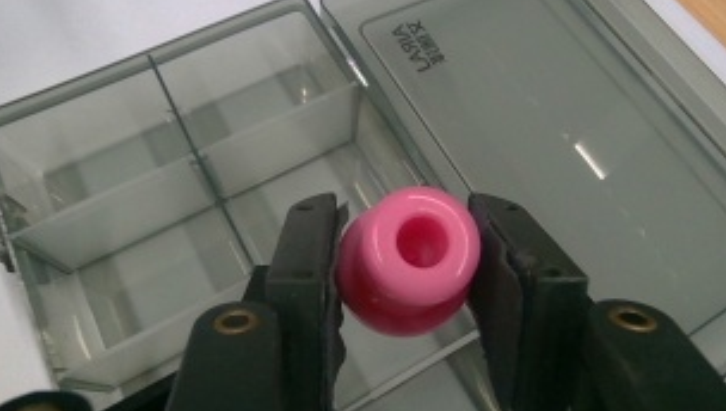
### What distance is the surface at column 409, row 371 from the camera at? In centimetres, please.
19.0 cm

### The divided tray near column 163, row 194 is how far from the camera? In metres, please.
0.186 m

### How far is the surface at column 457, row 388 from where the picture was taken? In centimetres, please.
19.2 cm

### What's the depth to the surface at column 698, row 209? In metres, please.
0.223 m

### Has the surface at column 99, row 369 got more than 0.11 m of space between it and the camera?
yes

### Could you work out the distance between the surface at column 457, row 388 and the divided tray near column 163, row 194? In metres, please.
0.128 m

